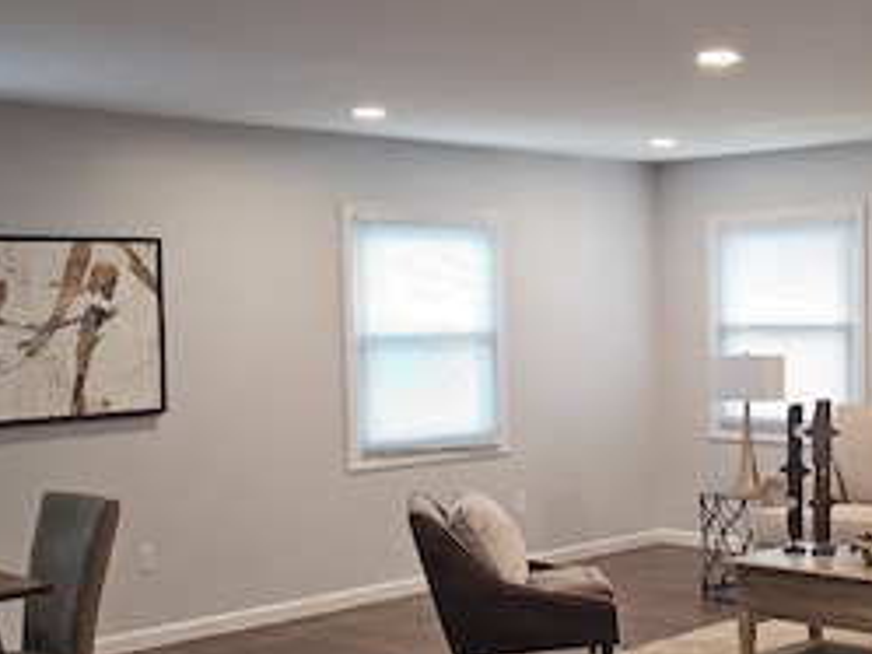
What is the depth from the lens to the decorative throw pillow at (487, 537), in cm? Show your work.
Edge pixels: (453, 497), (529, 572)
True size parallel to the image plane ≈ 39.7 cm
Size in pixels = √((529 - 453)² + (572 - 497)²) = 107 px
Focal length ≈ 1490 px
Depth = focal length · true size / size in pixels = 1490 · 39.7 / 107 = 552.8 cm
